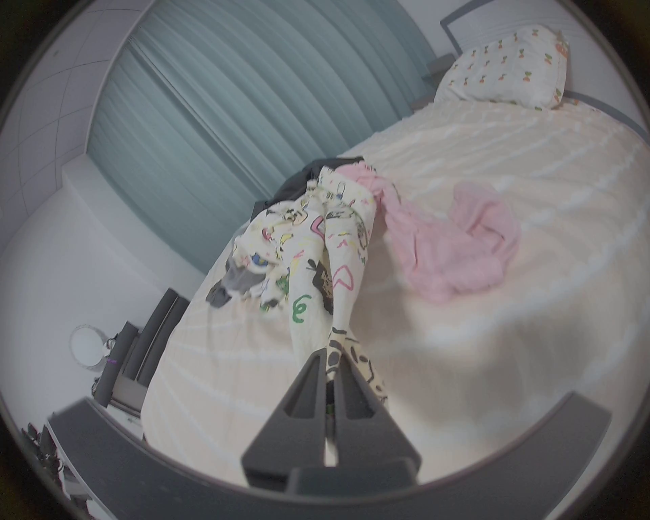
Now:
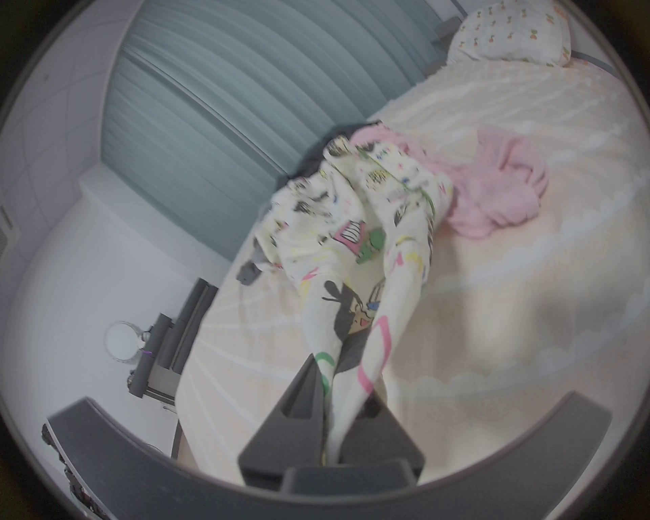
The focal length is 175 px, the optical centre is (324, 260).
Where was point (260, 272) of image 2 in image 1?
[230, 298]
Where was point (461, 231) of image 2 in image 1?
[422, 292]
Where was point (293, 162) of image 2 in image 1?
[277, 186]
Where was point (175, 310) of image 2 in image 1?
[142, 320]
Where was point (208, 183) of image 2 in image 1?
[190, 192]
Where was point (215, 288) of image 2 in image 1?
[185, 302]
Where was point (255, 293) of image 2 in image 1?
[223, 318]
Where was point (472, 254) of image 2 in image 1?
[430, 315]
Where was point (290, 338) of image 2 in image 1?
[256, 373]
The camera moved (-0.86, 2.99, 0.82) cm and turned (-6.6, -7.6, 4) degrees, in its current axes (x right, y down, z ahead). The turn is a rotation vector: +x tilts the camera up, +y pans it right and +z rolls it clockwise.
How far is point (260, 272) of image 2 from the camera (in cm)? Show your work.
Same point in image 1: (230, 298)
Lens distortion: too large to triangulate
Depth by eye ~ 48.2 cm
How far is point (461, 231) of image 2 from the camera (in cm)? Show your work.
Same point in image 1: (422, 292)
Lens distortion: too large to triangulate
Depth by eye ~ 12.8 cm
